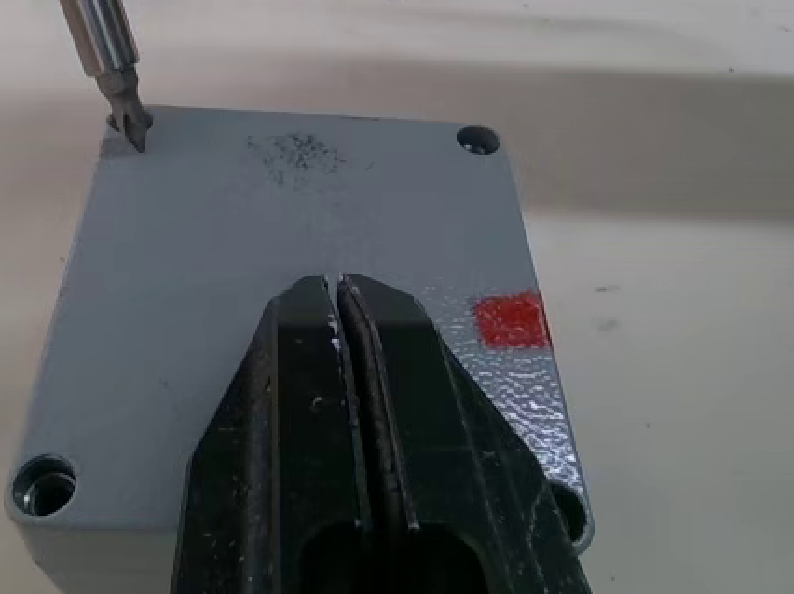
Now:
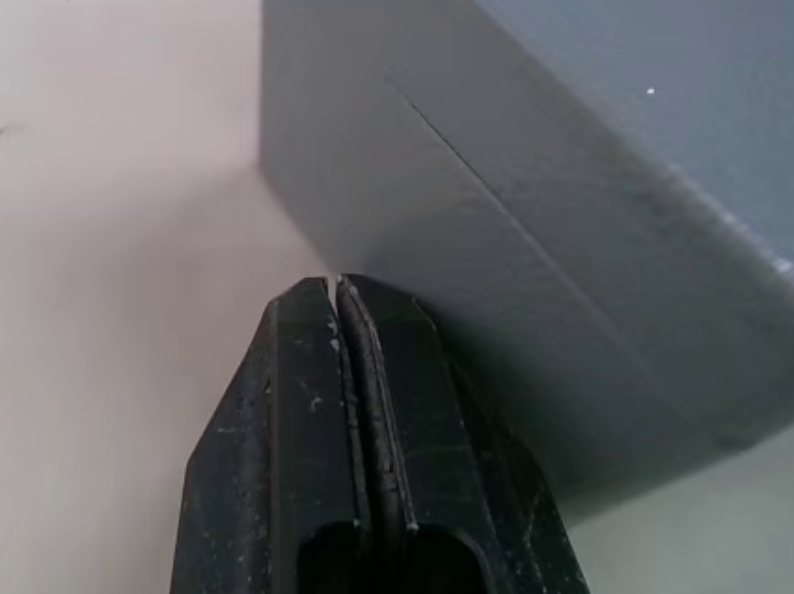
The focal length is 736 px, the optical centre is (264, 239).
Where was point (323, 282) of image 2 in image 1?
on the gripper
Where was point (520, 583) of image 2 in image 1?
on the gripper
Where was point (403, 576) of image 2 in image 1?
on the gripper
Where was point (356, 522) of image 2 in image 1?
on the gripper
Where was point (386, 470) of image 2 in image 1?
on the gripper
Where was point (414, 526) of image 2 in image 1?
on the gripper
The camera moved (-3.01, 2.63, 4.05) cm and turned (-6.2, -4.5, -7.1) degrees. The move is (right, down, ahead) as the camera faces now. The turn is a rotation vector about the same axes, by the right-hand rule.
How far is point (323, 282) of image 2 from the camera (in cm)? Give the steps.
Same point in image 1: it moves with the camera, so can't triangulate
Depth by eye: about 8.7 cm
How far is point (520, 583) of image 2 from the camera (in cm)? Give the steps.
Same point in image 1: it moves with the camera, so can't triangulate
Depth by eye: about 5.5 cm
